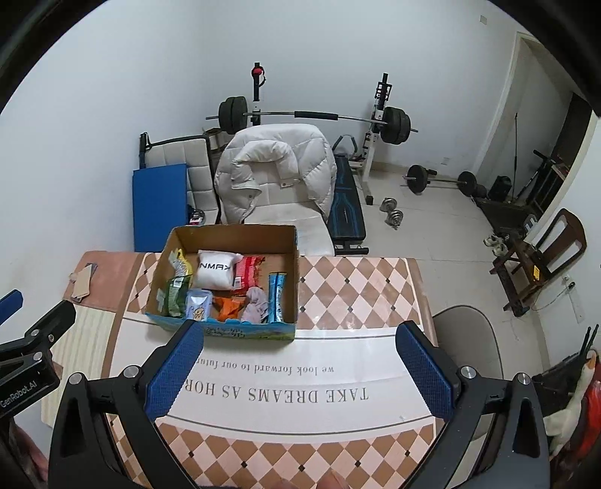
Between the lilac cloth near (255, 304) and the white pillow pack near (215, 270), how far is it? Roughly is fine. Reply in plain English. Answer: Going straight from the white pillow pack near (215, 270) to the lilac cloth near (255, 304) covers 13 centimeters.
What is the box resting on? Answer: A table with a diamond-patterned cover
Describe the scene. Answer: Black gripper arms with blue pads reach over a table with a patterned cover, where an open box holds assorted packets. Behind the table are a white chair with a puffy white jacket on it, a barbell on a rack and other weights on the floor. A wooden chair stands near a doorway on the right.
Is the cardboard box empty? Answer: No, the box has several colorful packets and other items in it.
